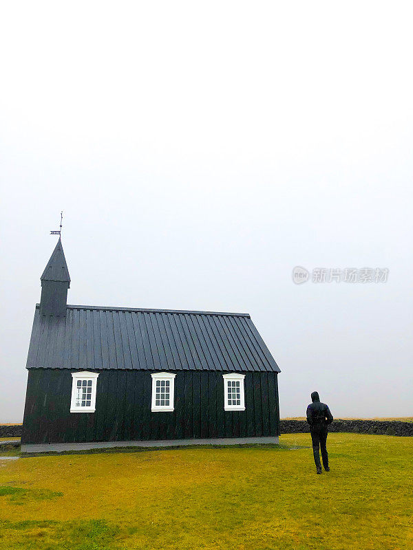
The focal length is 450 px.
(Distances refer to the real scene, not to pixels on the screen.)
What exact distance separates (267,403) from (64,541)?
57.6 ft

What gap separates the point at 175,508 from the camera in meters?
10.4

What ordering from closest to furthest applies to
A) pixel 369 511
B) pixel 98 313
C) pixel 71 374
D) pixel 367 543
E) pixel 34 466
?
pixel 367 543, pixel 369 511, pixel 34 466, pixel 71 374, pixel 98 313

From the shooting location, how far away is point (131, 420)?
910 inches

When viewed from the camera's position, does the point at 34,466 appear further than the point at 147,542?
Yes

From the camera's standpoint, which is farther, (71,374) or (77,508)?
(71,374)

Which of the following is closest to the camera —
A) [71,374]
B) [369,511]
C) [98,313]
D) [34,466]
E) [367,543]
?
[367,543]

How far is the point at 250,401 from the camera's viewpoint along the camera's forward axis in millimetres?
24688

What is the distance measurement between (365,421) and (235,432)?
14546 millimetres

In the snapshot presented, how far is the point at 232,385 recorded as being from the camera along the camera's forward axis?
24.8 meters

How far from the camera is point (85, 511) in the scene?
10.3 metres

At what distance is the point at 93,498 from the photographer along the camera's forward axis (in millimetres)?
11609

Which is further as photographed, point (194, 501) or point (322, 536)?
point (194, 501)

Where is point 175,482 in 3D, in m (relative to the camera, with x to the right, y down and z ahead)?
(-0.93, 6.16, 13.23)

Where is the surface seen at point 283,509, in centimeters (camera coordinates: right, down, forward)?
(174, 527, 1005)

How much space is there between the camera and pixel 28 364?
887 inches

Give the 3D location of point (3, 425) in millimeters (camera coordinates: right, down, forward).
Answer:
(-15134, 11280, 33375)

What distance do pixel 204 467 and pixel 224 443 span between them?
812 cm

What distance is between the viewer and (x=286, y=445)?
23.5m

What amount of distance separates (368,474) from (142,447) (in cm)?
1257

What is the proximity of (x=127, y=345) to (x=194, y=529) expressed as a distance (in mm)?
17063

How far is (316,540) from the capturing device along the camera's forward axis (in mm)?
8195

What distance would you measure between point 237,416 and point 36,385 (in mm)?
10607
